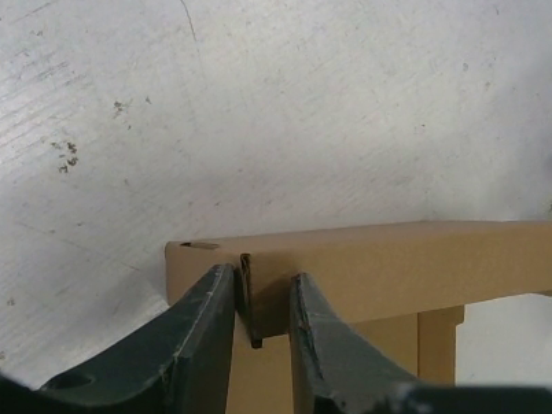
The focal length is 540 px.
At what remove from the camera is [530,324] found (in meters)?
0.31

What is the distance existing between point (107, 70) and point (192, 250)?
77 mm

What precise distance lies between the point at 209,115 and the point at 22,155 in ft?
0.24

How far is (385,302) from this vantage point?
6.45 inches

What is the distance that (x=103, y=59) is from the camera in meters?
0.20

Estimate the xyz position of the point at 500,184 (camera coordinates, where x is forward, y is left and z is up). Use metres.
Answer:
(0.292, -0.122, 0.012)

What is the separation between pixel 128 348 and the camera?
3.50 inches

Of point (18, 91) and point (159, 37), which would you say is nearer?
point (18, 91)

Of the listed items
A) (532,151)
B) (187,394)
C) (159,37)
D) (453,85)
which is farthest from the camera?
(532,151)

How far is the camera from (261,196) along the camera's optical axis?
23.2cm

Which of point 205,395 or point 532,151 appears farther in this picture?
point 532,151

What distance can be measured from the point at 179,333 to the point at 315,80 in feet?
0.56

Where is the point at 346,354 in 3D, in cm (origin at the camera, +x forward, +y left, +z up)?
(8.6, -1.1, -2.4)

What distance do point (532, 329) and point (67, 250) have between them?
0.26 meters

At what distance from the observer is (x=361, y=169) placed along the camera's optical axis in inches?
9.98

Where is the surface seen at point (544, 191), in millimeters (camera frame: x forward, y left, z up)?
(307, -154, 9)

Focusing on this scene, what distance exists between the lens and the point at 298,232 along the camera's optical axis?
0.23 m

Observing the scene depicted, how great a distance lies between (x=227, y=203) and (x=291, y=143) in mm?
40

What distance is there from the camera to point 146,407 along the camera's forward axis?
0.06m

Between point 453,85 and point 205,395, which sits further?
point 453,85

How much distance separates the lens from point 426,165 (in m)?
0.27

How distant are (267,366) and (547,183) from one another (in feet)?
0.64

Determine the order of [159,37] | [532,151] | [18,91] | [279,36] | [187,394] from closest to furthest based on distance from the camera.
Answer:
1. [187,394]
2. [18,91]
3. [159,37]
4. [279,36]
5. [532,151]
